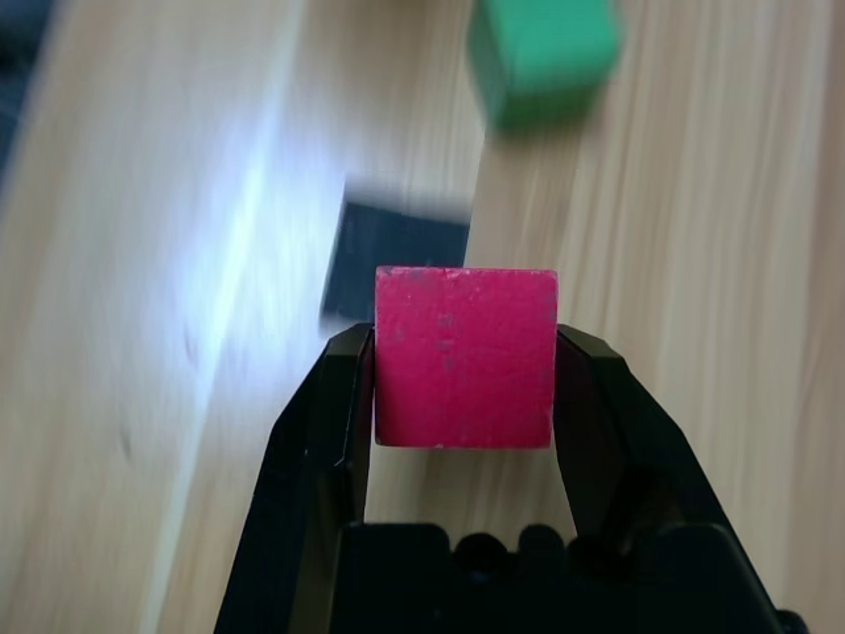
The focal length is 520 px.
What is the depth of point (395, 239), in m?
0.19
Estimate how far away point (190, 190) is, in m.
0.19
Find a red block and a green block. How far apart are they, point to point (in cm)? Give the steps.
Red block: at (465, 336), depth ≈ 11.7 cm
Green block: at (544, 56), depth ≈ 17.3 cm
Offset across the image ≈ 9.6 cm
Depth offset = 17.3 - 11.7 = 5.6 cm
Straight-line distance = √(offset across the image² + depth offset²) = √(9.6² + 5.6²) = 11.1 cm
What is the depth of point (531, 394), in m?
0.12
